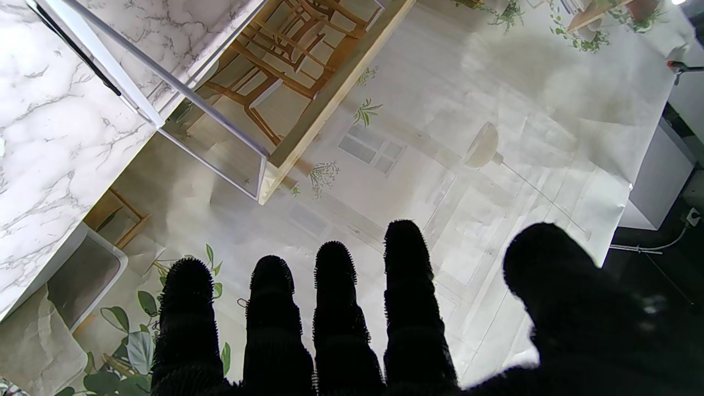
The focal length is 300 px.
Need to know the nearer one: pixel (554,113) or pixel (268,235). pixel (268,235)
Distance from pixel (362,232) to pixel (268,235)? 22.0 cm
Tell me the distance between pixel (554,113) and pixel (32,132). 104.7 cm
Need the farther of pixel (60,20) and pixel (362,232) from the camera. pixel (362,232)
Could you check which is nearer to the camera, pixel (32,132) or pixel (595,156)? pixel (32,132)
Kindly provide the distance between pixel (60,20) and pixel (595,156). 111.1 cm
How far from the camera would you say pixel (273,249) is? 69.2 cm
